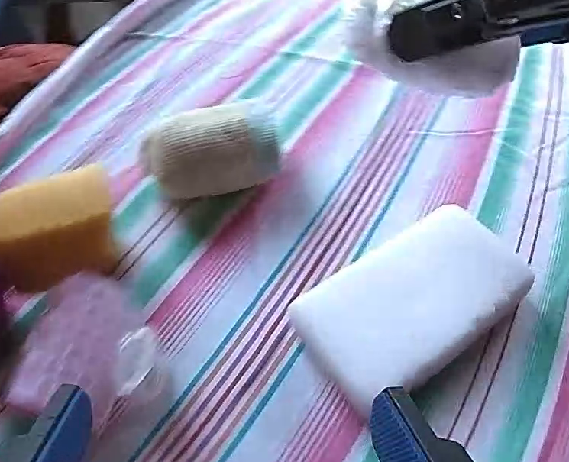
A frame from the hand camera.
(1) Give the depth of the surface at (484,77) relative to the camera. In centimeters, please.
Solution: around 14.1 cm
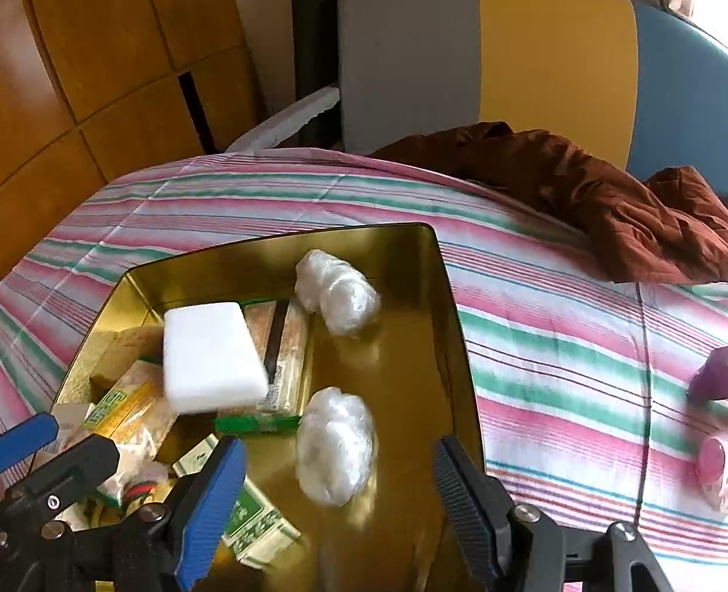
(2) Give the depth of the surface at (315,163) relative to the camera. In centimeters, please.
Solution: around 48.1 cm
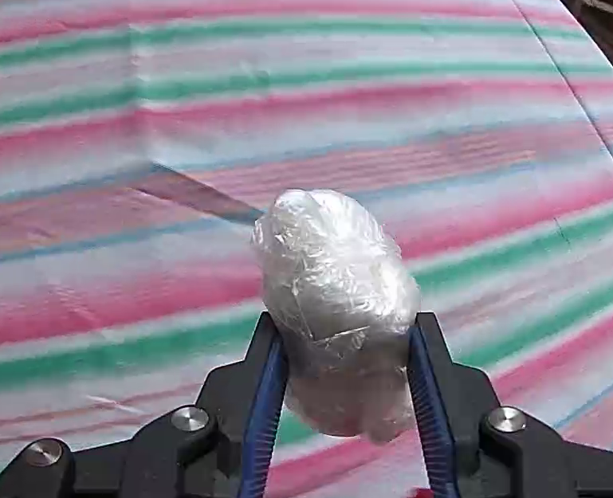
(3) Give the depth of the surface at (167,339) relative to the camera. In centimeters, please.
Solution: around 19.9 cm
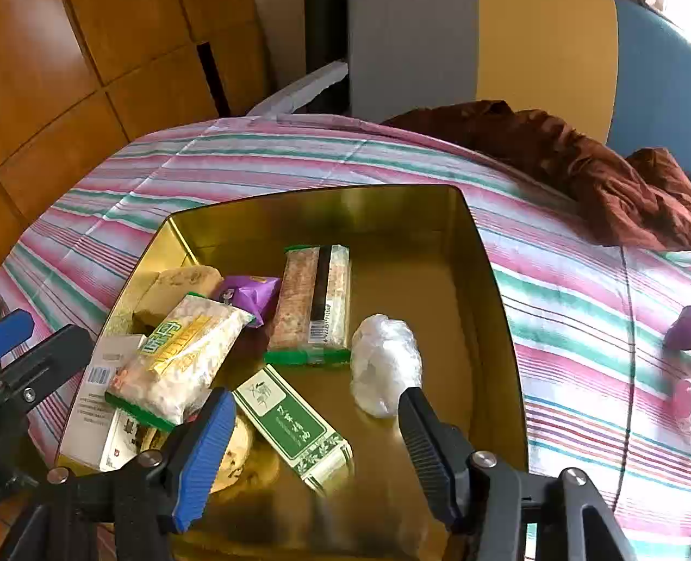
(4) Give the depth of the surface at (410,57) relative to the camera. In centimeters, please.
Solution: around 75.6 cm
